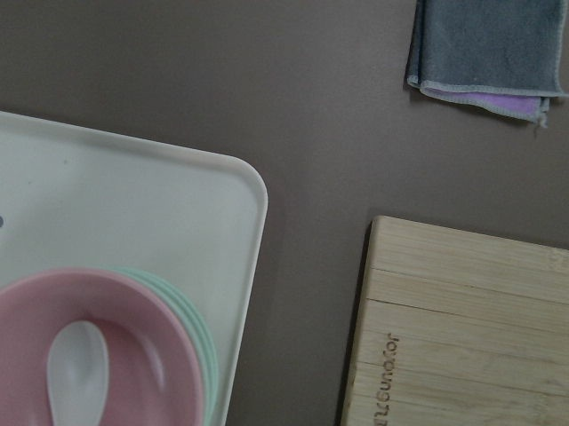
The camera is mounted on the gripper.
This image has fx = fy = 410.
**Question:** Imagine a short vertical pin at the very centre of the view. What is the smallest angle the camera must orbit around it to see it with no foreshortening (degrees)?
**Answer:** 81°

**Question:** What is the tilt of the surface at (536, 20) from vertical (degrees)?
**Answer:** 88°

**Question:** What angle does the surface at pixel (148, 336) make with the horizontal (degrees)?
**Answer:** 53°

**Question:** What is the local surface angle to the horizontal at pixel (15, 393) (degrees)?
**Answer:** 54°

